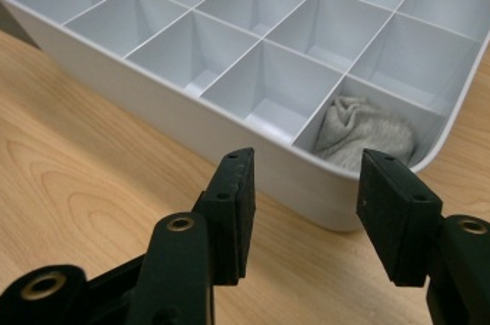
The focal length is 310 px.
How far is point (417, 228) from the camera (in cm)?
7.4
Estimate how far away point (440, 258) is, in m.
0.070
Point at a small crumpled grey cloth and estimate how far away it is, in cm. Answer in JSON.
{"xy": [365, 133], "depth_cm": 18.3}
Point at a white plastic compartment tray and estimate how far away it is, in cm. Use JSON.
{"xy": [195, 127], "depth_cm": 17.5}
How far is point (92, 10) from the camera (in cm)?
22.3
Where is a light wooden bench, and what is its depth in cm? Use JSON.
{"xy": [66, 170], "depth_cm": 21.6}
